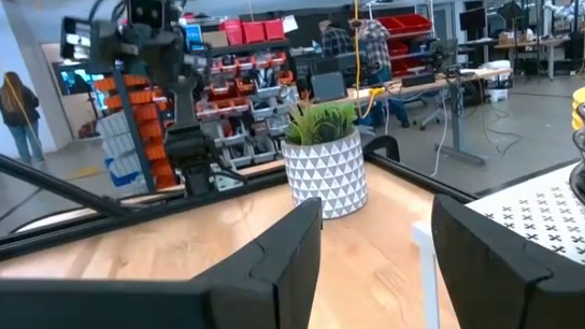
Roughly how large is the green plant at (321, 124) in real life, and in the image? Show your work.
Physical size ≈ 10.0 cm
Endpoints: (290, 124), (352, 124)
Size in pixels = 352 − 290 = 62 px
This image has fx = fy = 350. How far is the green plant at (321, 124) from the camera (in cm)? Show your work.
Distance from the camera = focal length × physical size ÷ size in pixels = 350 × 10.0 ÷ 62 = 56.5 cm
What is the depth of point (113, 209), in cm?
63.3
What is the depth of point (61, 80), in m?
4.25
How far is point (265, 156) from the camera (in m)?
2.35
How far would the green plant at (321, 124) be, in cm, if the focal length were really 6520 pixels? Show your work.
Distance from the camera = focal length × physical size ÷ size in pixels = 6520 × 10.0 ÷ 62 = 1051.6 cm
